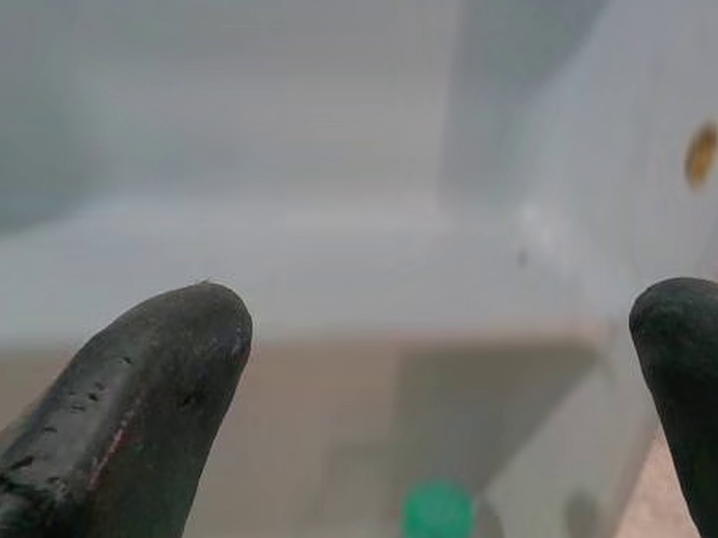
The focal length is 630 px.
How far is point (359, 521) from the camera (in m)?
0.310
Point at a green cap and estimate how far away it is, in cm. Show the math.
Location: (439, 521)
Edges: (404, 520), (474, 520)
Span in the image = 474 - 404 = 70 px
True span ≈ 3.0 cm
Depth = focal length × true span / span in the image = 630 × 3.0 / 70 = 27.0 cm
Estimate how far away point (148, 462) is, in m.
0.066
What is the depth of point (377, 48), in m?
0.208
